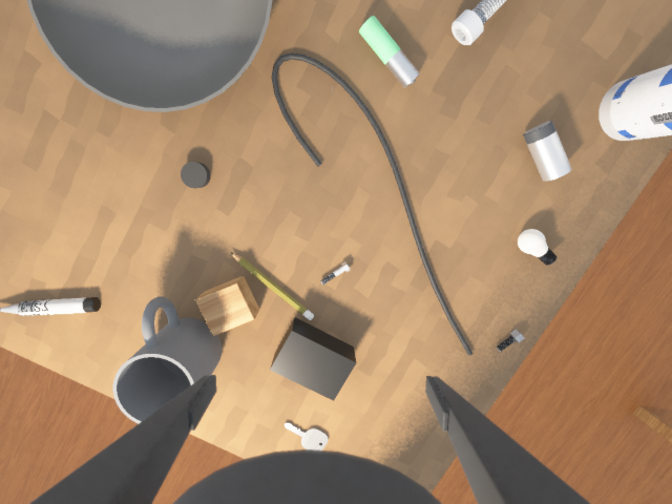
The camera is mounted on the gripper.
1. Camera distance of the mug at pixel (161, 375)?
Roughly 386 mm from the viewpoint.
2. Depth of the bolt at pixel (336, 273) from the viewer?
Close to 382 mm.
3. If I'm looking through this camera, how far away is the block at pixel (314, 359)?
It's about 368 mm away.
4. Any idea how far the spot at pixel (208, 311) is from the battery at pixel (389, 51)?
I get 292 mm.
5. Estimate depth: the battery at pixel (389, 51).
334 mm or so.
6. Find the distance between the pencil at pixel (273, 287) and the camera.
Looks like 383 mm.
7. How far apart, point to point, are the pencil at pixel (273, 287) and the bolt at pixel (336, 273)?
Estimated: 66 mm.
